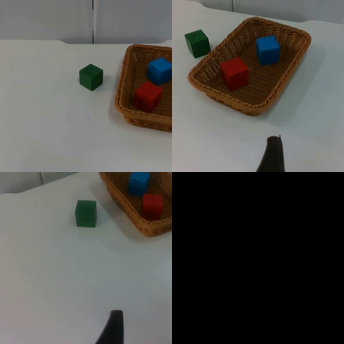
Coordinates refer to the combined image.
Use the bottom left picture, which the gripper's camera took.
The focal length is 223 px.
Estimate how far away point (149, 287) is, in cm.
47.3
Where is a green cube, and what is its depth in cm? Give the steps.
Location: (86, 213)
Endpoints: (86, 200), (86, 227)
Size in pixels = 227 - 200 = 27 px
True size: about 6.8 cm
Distance from the camera = focal length * true size / size in pixels = 223 * 6.8 / 27 = 56.2 cm
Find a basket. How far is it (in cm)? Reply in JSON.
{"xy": [168, 227], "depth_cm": 55.6}
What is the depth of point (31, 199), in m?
0.667
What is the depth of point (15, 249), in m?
0.535
